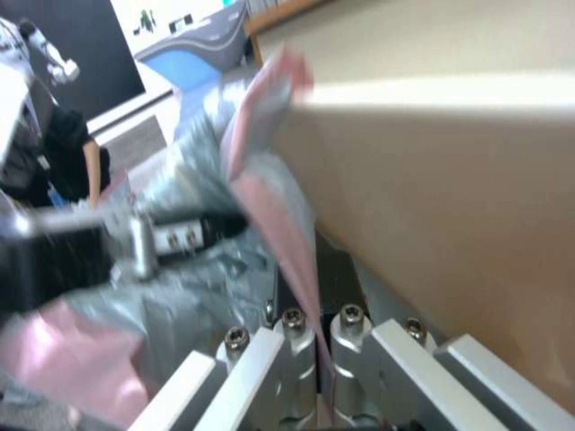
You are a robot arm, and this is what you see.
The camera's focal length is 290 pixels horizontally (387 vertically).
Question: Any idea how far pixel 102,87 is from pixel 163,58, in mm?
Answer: about 965 mm

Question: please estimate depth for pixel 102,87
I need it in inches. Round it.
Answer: about 174 in

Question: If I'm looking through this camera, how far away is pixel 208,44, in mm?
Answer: about 4459 mm

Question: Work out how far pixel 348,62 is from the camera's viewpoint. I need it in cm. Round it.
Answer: about 35 cm

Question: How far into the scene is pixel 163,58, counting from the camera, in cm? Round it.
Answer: about 453 cm

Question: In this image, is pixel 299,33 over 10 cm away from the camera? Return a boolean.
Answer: true

